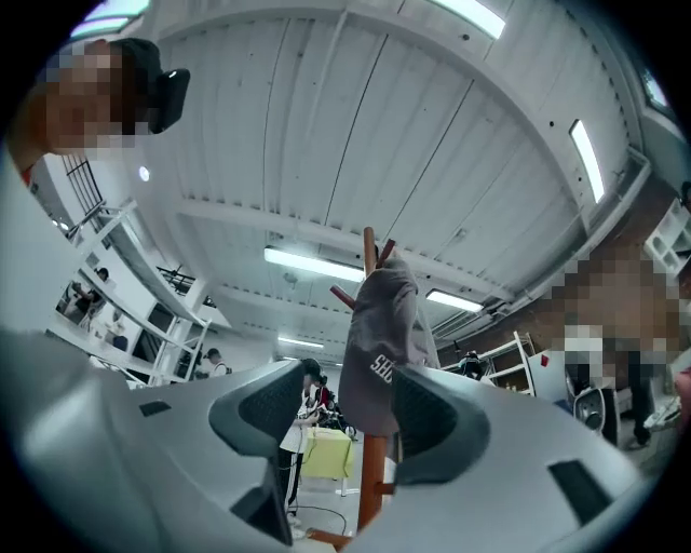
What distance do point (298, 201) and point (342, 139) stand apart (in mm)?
756

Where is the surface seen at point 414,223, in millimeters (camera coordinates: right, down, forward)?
(756, -587, 1698)

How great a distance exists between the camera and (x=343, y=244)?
183.8 cm

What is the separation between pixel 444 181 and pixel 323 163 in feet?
3.769

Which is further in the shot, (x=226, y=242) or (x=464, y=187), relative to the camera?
(x=226, y=242)

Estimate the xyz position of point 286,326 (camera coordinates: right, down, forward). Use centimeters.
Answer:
(-148.9, 127.9, 385.6)

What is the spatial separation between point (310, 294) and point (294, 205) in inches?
67.15

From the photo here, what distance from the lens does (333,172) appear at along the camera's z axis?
1355 mm

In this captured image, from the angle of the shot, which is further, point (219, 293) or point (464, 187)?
point (219, 293)

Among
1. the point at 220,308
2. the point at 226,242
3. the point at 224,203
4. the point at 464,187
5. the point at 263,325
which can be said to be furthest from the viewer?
the point at 263,325

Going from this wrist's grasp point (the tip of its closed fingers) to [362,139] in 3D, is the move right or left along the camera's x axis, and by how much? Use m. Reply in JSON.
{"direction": "right", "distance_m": 0.140}

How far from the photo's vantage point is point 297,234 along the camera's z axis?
176.3cm

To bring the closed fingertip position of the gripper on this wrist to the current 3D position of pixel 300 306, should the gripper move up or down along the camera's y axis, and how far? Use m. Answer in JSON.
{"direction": "down", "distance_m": 0.580}

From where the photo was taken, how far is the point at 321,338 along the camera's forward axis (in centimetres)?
405.9

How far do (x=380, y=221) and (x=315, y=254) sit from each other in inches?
37.56

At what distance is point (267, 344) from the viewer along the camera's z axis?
14.190 ft

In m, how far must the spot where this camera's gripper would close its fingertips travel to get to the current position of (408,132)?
1.617

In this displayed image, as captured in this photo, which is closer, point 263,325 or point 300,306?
point 300,306

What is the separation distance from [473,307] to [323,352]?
146.27 inches

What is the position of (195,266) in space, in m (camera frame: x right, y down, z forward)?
(-2.511, -0.158, 2.162)

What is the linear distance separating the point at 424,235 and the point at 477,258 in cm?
100.3

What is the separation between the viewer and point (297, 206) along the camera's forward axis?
5.447 feet

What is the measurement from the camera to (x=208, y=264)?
246.7cm

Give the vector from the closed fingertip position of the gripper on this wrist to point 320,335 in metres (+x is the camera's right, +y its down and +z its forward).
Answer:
(-0.660, 1.479, 3.911)

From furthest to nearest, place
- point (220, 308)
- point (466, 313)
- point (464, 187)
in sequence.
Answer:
point (220, 308)
point (466, 313)
point (464, 187)

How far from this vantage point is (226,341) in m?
3.947

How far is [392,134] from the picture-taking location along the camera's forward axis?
3.484 ft
